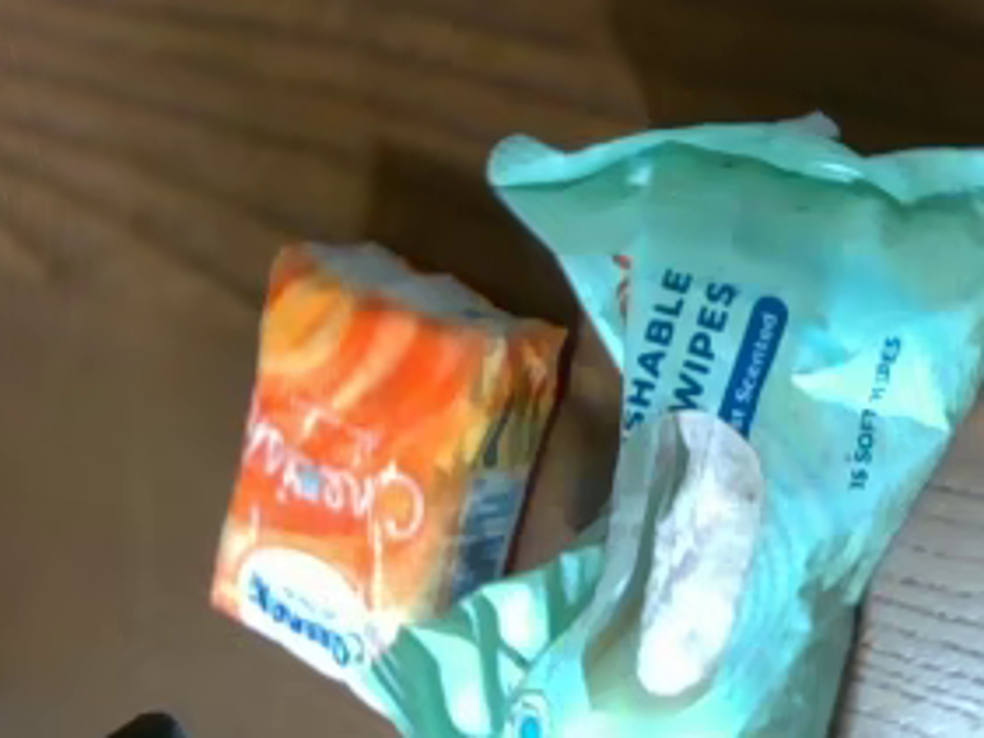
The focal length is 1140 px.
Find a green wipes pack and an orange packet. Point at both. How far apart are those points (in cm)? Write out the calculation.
Green wipes pack: at (789, 264), depth ≈ 14.9 cm
Orange packet: at (407, 379), depth ≈ 18.5 cm
Offset across the image ≈ 6.0 cm
Depth offset = 18.5 - 14.9 = 3.6 cm
Straight-line distance = sqrt(offset across the image^2 + depth offset^2) = sqrt(6.0^2 + 3.6^2) = 7.0 cm
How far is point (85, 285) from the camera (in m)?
0.27
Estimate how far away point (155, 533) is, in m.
0.27
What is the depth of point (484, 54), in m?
0.21
